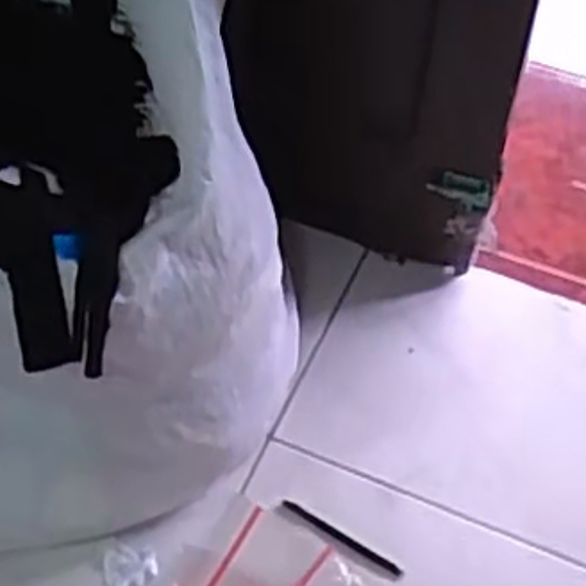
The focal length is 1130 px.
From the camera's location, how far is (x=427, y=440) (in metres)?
1.252

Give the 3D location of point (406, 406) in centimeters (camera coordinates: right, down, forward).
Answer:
(12.4, 12.4, 127.4)

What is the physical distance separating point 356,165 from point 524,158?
1.385ft

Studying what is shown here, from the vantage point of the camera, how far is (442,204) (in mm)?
1307

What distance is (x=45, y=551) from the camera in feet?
3.823

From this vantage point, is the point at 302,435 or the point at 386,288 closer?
the point at 302,435

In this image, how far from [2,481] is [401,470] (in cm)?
41.4

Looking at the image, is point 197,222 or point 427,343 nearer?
point 197,222

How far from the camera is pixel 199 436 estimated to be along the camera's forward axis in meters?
1.076

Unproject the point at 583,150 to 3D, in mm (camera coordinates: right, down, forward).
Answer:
(424, -208, 1677)

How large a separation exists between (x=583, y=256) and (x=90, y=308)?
84.9 centimetres

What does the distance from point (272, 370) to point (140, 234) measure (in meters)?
0.265

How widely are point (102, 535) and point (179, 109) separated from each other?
462mm

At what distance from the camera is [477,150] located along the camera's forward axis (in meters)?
1.387

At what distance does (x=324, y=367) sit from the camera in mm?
1285

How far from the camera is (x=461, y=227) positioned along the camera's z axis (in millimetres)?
1317

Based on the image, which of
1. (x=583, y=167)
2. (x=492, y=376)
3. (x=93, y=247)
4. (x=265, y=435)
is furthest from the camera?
(x=583, y=167)

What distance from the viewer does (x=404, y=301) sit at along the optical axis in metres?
1.358

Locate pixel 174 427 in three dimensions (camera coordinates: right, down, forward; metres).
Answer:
(-0.109, 0.123, 1.047)

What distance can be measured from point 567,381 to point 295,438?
1.047 feet

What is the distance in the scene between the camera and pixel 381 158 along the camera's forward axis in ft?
4.187

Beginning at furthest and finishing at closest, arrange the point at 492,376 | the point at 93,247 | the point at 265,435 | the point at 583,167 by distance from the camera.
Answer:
1. the point at 583,167
2. the point at 492,376
3. the point at 265,435
4. the point at 93,247

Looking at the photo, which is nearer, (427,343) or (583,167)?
(427,343)
